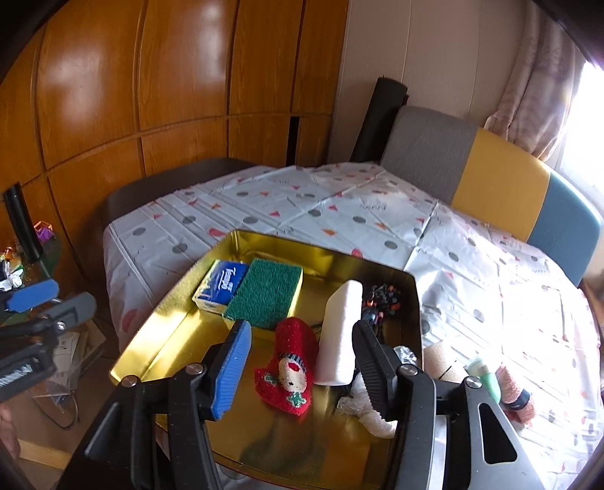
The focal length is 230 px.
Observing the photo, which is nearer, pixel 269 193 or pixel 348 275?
pixel 348 275

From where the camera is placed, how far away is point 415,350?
21.1 cm

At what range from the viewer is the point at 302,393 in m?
0.177

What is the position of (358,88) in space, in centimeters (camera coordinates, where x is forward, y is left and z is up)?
(107.4, -35.3, 106.0)

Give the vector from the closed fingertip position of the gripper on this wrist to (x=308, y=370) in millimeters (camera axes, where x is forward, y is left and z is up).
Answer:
(65, -6, -60)

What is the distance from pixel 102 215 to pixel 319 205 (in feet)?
2.160

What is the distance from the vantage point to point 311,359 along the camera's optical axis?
20.3 cm

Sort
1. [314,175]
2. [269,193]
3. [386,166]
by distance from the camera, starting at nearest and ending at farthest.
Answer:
[269,193] < [314,175] < [386,166]

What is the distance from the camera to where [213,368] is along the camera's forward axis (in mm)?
74

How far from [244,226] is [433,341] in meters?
0.384

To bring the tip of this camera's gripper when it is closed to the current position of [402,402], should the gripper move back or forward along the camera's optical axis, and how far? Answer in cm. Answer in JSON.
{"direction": "back", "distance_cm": 6.8}

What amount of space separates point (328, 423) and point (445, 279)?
0.332 metres

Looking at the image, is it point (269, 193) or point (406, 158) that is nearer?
point (269, 193)

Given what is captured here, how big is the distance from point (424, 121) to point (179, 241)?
1034mm

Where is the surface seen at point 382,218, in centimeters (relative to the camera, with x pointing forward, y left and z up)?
(51.9, -19.6, 10.6)

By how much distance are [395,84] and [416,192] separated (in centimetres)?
68.6

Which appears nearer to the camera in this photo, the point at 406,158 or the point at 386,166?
the point at 406,158

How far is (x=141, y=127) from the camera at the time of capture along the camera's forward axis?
1.877ft

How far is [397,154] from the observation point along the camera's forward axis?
891 millimetres

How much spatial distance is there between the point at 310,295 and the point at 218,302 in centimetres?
12.4

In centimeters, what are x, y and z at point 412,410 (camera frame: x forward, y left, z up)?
(5.2, -3.3, -4.3)

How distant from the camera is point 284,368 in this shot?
0.187 m

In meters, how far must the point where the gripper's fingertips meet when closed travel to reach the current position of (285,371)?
0.081

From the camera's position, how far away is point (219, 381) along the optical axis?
69 millimetres

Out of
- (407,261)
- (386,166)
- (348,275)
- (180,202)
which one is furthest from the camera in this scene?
(386,166)

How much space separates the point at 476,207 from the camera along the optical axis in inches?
28.12

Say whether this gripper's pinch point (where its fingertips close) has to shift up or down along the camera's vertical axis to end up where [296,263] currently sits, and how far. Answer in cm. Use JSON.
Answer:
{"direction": "up", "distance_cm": 3.6}
